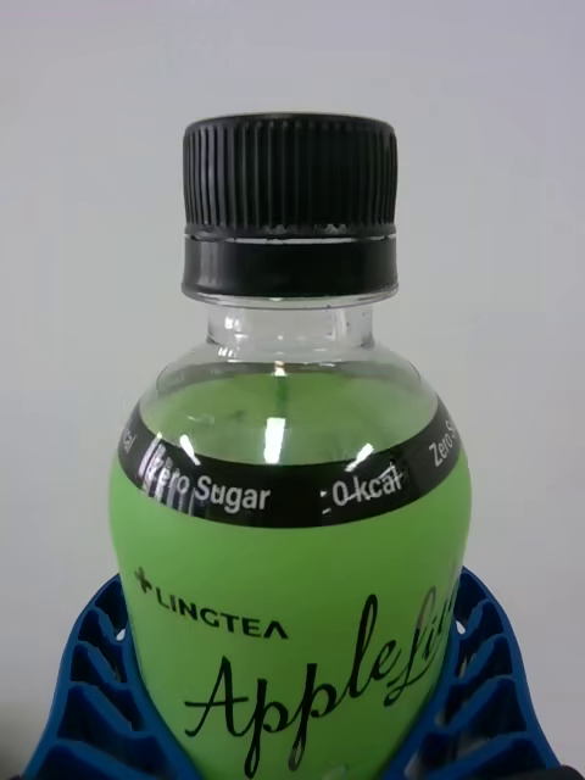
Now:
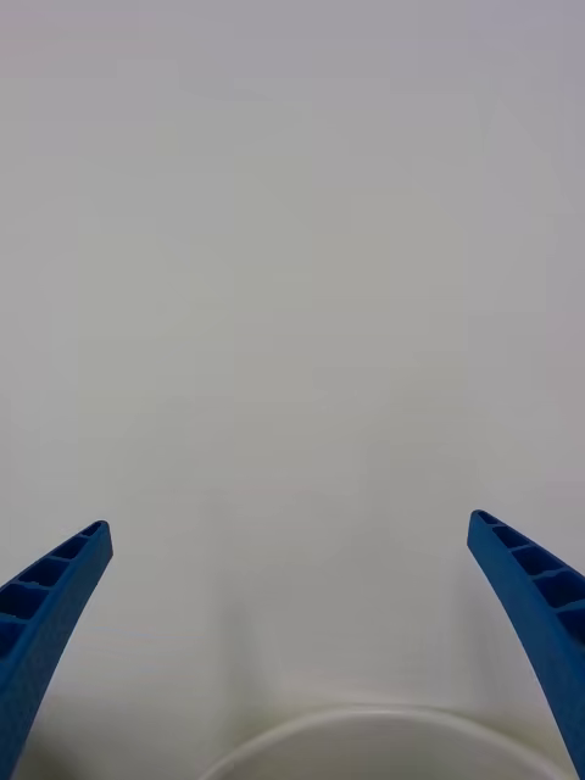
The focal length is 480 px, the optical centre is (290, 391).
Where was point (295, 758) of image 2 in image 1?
out of view
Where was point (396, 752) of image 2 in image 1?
out of view
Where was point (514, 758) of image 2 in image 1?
out of view
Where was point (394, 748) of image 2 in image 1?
out of view
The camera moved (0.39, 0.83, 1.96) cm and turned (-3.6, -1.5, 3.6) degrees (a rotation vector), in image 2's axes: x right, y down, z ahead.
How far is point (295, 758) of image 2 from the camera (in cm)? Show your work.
In image 1: out of view, so can't triangulate
Depth by eye ≈ 21.9 cm
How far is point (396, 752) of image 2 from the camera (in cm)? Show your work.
In image 1: out of view, so can't triangulate
Depth by eye ≈ 21.6 cm
